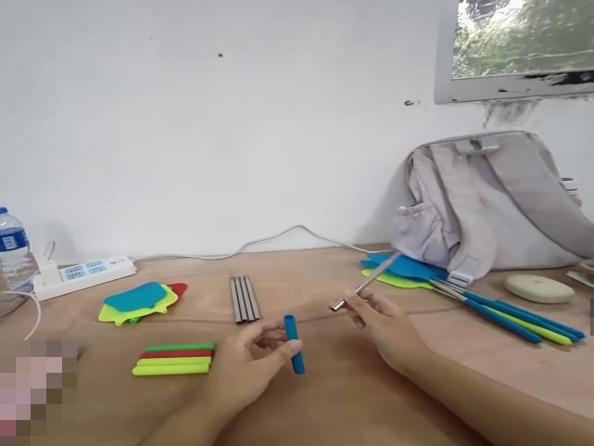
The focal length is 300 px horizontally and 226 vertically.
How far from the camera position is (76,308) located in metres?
0.490

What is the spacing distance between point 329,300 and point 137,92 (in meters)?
0.640

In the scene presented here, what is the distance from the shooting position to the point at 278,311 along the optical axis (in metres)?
0.501

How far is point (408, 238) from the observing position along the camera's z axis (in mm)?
685

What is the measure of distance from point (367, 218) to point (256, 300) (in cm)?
41.4

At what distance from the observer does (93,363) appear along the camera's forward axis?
1.209 ft

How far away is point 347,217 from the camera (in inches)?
30.58

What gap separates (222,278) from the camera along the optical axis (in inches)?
23.93

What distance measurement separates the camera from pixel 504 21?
7057 mm

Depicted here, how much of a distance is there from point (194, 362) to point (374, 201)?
0.601 metres

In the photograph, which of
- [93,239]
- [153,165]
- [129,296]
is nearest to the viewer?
[129,296]

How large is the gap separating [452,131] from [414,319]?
58.1 centimetres

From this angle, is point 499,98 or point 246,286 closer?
point 246,286

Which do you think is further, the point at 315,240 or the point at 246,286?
the point at 315,240

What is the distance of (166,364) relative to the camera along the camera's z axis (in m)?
0.364

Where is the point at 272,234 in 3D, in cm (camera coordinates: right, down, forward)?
(-6.3, 3.6, 73.8)

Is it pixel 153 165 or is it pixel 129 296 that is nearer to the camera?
pixel 129 296

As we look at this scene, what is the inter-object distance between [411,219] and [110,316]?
2.015ft

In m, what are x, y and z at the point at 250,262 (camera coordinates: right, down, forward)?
(-0.112, 0.123, 0.701)

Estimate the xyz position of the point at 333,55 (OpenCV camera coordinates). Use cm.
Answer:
(7.5, -46.0, 60.7)

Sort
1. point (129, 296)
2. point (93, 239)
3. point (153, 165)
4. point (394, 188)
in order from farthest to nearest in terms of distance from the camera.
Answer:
1. point (394, 188)
2. point (93, 239)
3. point (153, 165)
4. point (129, 296)

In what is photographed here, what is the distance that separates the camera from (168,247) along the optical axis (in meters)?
0.696

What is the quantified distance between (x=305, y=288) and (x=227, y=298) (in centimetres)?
14.5
